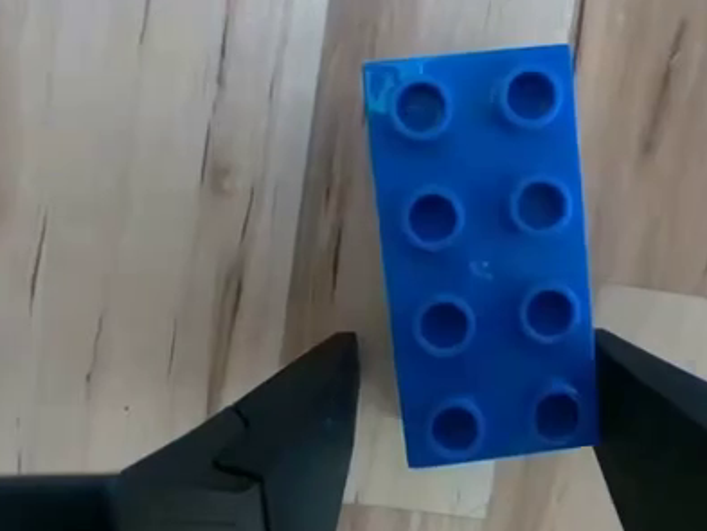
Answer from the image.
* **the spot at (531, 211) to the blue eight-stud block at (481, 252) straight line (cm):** 1.0
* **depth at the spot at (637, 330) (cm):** 11.1
